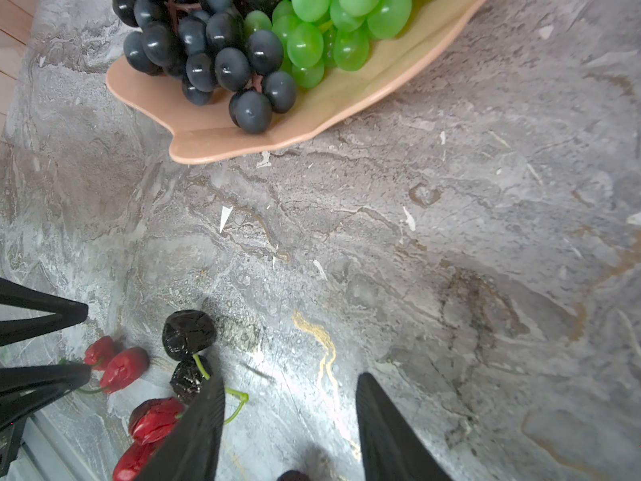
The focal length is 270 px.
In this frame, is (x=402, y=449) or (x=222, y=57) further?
(x=222, y=57)

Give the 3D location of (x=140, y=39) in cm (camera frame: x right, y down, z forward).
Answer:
(-9.5, -10.0, 13.0)

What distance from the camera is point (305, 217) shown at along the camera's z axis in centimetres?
16.8

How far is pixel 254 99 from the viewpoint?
0.403 feet

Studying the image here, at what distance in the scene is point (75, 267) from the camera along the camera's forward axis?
10.15 inches

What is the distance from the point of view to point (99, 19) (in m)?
0.314

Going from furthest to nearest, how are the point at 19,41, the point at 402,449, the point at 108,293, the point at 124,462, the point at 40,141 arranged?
1. the point at 19,41
2. the point at 40,141
3. the point at 108,293
4. the point at 124,462
5. the point at 402,449

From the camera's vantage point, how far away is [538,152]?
0.132m

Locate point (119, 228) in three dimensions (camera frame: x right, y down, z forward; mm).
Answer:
(-195, -11, 238)

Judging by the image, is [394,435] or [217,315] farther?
[217,315]

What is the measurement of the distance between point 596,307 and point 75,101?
0.501 m

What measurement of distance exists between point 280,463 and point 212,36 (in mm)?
220

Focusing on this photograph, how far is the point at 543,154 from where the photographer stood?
0.429 ft

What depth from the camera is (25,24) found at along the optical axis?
45.2cm

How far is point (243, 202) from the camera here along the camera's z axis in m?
0.187

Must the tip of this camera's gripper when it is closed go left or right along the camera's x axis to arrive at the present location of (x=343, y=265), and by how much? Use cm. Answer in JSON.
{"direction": "right", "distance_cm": 2.5}

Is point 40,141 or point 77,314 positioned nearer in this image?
point 77,314

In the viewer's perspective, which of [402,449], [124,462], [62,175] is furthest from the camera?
[62,175]

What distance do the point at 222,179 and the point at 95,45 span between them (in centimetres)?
30.6

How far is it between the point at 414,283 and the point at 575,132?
89 mm

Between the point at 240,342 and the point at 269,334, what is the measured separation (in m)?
0.024

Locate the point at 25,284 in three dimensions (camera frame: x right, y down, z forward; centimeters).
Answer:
(-37.3, 5.3, 29.7)

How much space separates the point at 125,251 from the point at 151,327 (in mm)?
75

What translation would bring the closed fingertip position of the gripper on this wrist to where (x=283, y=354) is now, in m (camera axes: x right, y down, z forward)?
(-0.010, 0.015, 0.067)

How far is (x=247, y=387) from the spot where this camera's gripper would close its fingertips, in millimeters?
88

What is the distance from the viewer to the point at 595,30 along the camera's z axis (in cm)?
13.1

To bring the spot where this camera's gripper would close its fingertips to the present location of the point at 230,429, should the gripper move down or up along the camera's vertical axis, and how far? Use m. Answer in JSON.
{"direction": "down", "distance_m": 0.064}
